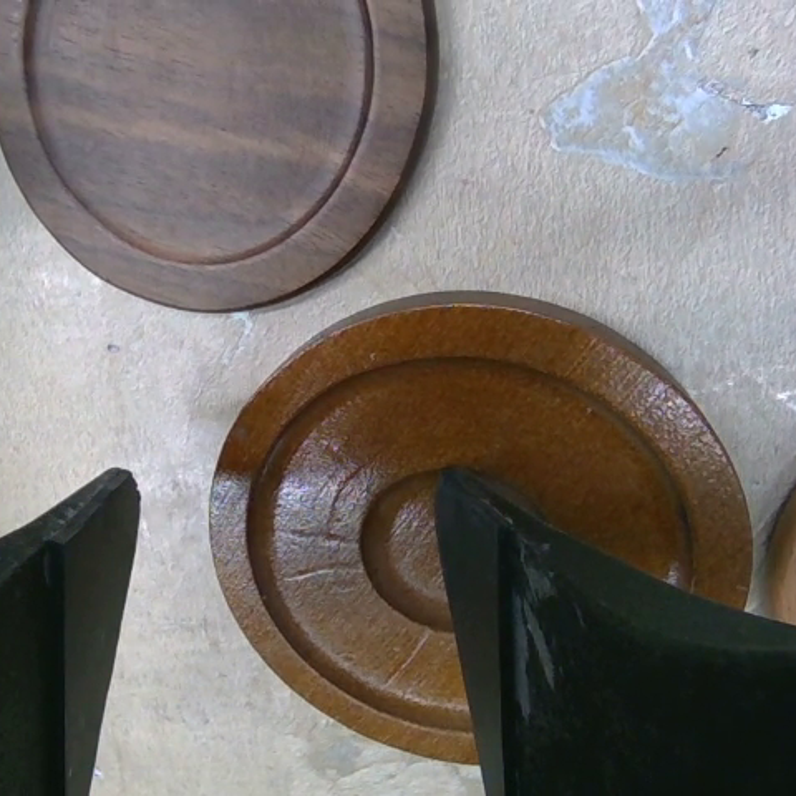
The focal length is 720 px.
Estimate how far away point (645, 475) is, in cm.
13.4
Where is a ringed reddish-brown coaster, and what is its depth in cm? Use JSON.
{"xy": [483, 382], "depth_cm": 13.6}
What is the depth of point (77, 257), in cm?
15.3
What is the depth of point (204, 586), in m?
0.18
